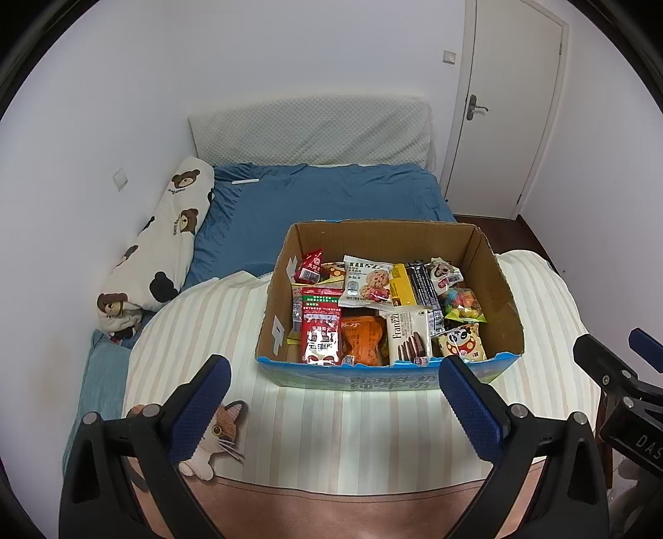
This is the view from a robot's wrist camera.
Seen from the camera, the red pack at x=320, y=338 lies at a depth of thirty-three centimetres.
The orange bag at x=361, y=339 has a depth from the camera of thirty-four centimetres.
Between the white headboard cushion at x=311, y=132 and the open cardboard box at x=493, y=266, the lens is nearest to the open cardboard box.
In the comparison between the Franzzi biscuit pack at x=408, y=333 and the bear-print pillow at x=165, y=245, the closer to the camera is the Franzzi biscuit pack.
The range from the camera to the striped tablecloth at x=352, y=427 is twenty-nine centimetres.
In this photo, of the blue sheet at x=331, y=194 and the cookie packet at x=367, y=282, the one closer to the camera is the cookie packet.
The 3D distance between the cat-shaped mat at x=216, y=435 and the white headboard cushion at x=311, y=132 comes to one hundred forty-six centimetres.
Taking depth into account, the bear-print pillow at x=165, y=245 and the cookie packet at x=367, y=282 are ninety-three centimetres apart.
